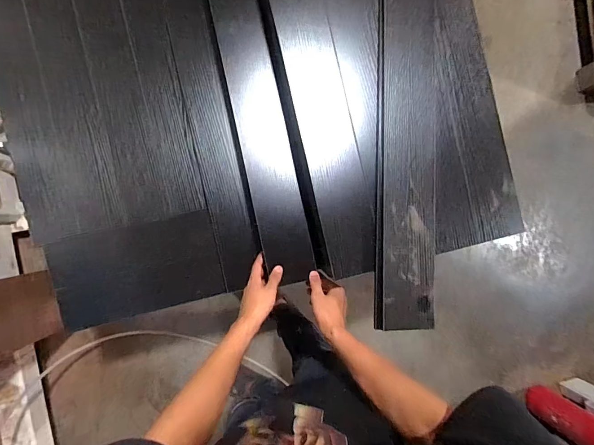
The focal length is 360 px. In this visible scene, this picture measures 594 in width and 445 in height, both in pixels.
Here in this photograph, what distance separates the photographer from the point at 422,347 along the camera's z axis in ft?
4.584

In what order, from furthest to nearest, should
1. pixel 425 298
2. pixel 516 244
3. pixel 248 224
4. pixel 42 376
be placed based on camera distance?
pixel 516 244 → pixel 42 376 → pixel 248 224 → pixel 425 298

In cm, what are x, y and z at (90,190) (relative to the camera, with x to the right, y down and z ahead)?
(-46.1, -7.1, 82.3)

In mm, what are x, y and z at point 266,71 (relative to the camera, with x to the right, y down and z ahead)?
(-61, -314, 743)

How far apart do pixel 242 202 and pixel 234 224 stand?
0.052 m

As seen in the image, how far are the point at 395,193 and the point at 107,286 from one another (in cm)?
66.1

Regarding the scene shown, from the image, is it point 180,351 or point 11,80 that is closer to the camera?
point 11,80

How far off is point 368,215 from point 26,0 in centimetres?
86.9

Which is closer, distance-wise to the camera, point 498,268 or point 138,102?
point 138,102

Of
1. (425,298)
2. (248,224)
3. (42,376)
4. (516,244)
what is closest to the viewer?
(425,298)

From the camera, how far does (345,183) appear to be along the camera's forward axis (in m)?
0.655

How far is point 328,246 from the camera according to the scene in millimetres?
666

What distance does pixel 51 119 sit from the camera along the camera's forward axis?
2.676ft

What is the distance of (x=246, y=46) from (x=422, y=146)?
0.414 meters

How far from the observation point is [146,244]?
0.834m

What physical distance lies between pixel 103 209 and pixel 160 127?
0.738ft

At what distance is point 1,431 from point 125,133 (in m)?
1.078

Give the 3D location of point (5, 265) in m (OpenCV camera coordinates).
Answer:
(-0.966, 0.144, 1.239)

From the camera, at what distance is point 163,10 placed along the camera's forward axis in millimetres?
813

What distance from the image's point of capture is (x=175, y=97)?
2.697ft

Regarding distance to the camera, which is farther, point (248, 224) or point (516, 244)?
point (516, 244)

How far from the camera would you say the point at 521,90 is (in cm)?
150.1

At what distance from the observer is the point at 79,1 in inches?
32.32
